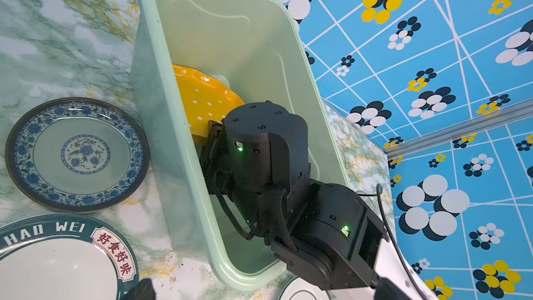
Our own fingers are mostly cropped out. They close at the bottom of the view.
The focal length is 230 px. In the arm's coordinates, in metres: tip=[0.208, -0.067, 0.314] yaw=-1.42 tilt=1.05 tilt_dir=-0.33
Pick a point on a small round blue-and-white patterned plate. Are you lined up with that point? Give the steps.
Small round blue-and-white patterned plate: pixel (77, 153)
Where the gripper would land if it went straight down: (119, 274)
Error right in the picture ~ -0.082 m
Error up in the picture ~ 0.143 m
Picture right, in the arm's axes = (cos(yaw), sin(yaw)) = (cos(-1.42), sin(-1.42)) = (0.150, -0.989)
Picture up, in the arm's axes = (-sin(yaw), cos(yaw)) = (0.989, 0.150)
Move = error right * picture right + error up * picture up = -0.082 * (0.150, -0.989) + 0.143 * (0.989, 0.150) = (0.129, 0.103) m
New position = tip + move = (0.208, -0.067) + (0.129, 0.103) = (0.337, 0.036) m
Length of the move = sqrt(0.129**2 + 0.103**2) = 0.165 m
Lined up (within 0.02 m)? 0.165 >= 0.02, so no
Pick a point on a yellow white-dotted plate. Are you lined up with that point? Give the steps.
Yellow white-dotted plate: pixel (205, 95)
Where the gripper would land if it went straight down: (119, 274)
Error right in the picture ~ 0.081 m
Error up in the picture ~ 0.300 m
Picture right, in the arm's axes = (cos(yaw), sin(yaw)) = (cos(-1.42), sin(-1.42)) = (0.150, -0.989)
Picture up, in the arm's axes = (-sin(yaw), cos(yaw)) = (0.989, 0.150)
Move = error right * picture right + error up * picture up = 0.081 * (0.150, -0.989) + 0.300 * (0.989, 0.150) = (0.309, -0.035) m
New position = tip + move = (0.208, -0.067) + (0.309, -0.035) = (0.517, -0.102) m
Length of the move = sqrt(0.309**2 + (-0.035)**2) = 0.311 m
Lined up (within 0.02 m)? 0.311 >= 0.02, so no
